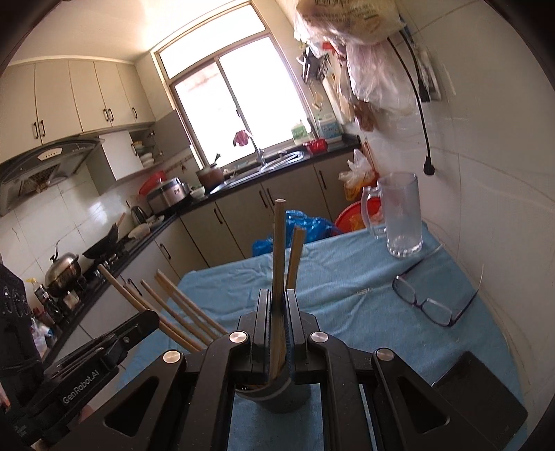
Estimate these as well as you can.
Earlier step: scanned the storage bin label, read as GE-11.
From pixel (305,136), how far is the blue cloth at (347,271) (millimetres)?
1616mm
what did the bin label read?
The bin label read GE-11.
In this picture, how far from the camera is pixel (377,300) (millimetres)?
310mm, roughly.
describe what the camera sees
A black gripper reaches over a blue-covered table holding a dark container of wooden utensils, a clear mug and a pair of glasses, with a kitchen counter, sink and window behind.
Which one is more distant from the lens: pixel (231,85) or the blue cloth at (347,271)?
Pixel (231,85) is further away.
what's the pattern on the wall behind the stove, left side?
It's covered in light tiles with visible grout lines forming a grid.
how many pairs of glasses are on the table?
There is one pair of glasses on the table.
